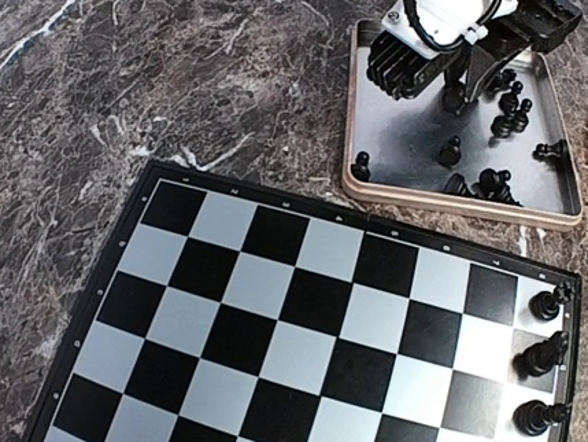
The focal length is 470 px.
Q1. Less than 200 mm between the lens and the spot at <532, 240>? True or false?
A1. false

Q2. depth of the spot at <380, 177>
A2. 30.3 cm

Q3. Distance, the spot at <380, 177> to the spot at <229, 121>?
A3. 11.2 cm

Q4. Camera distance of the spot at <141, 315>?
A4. 23.9 cm

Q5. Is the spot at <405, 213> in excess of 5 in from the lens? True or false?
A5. true

